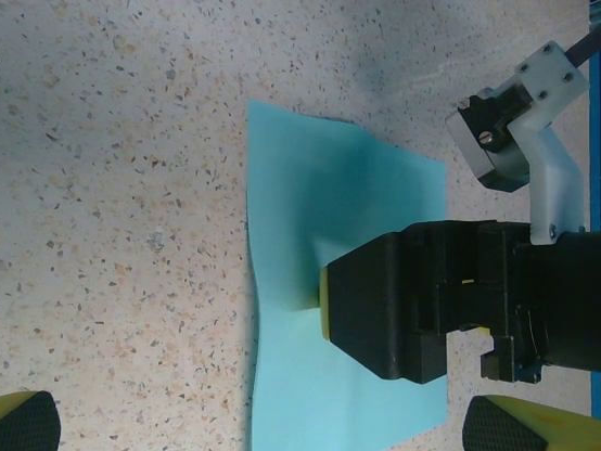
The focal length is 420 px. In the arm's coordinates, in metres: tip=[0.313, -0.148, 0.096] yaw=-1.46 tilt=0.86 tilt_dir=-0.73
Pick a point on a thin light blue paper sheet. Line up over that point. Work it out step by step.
Thin light blue paper sheet: pixel (330, 189)
Spot straight below the gripper: (110, 360)
Offset right in the picture ≈ 0.123 m
Offset up in the picture ≈ 0.083 m
Picture right, in the arm's axes = (cos(yaw), sin(yaw)) = (cos(-1.46), sin(-1.46)) = (0.111, -0.994)
Picture up, in the arm's axes = (-sin(yaw), cos(yaw)) = (0.994, 0.111)
Move = offset right × picture right + offset up × picture up = 0.123 × (0.111, -0.994) + 0.083 × (0.994, 0.111) = (0.096, -0.113) m
Goal = tip + move = (0.313, -0.148) + (0.096, -0.113) = (0.409, -0.261) m
Length of the move = √(0.096² + (-0.113)²) = 0.148 m
Lined up to begin with (within 0.02 m)? 0.148 ≥ 0.02, so no
